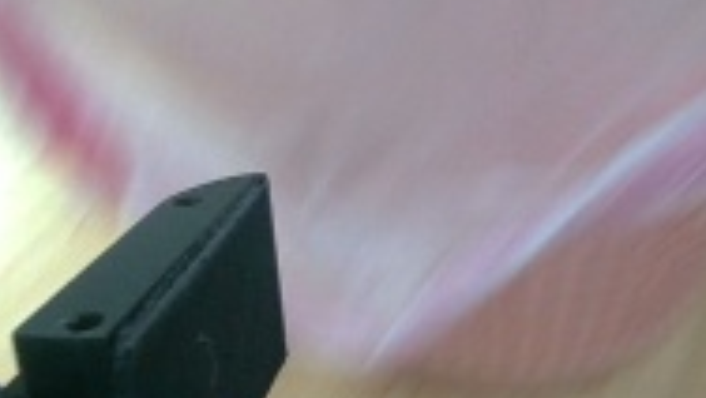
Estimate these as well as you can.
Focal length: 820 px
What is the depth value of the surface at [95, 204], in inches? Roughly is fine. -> 15 inches
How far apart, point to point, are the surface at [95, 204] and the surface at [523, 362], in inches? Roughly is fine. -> 8 inches
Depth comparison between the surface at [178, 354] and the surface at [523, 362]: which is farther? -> the surface at [523, 362]
